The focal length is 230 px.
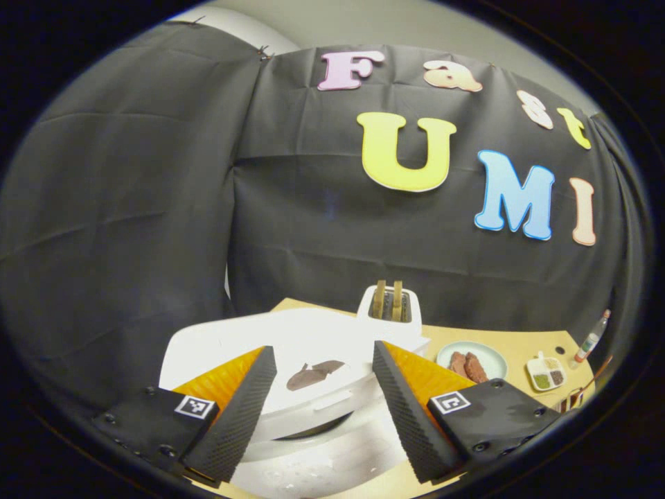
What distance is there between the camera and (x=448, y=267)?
608mm

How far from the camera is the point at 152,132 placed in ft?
1.255

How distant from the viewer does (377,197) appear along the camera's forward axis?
0.622 meters

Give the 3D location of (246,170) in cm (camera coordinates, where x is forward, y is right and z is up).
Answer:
(67.9, -29.1, 31.0)

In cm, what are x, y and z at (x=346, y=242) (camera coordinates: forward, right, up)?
(66.8, 4.3, 2.3)

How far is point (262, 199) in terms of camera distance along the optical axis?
692mm

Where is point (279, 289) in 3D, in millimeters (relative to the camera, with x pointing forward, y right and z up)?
(758, -188, -161)

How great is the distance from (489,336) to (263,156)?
3.084ft

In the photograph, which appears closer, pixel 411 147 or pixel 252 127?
pixel 411 147

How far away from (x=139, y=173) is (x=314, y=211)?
21.65 inches

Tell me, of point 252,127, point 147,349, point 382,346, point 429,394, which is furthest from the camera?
point 252,127

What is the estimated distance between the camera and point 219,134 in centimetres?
60.5

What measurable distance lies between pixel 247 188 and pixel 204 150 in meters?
0.224

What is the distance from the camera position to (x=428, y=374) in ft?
0.300

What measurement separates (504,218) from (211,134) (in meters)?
0.993

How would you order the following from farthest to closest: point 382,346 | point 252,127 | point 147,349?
point 252,127, point 147,349, point 382,346

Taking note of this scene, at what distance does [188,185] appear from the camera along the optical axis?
56.2 cm

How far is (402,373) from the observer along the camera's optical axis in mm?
96

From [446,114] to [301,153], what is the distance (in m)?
0.500

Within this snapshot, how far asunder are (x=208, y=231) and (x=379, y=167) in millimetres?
600

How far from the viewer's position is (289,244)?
710 millimetres

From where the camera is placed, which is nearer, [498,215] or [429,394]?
[429,394]

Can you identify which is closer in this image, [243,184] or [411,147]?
[411,147]
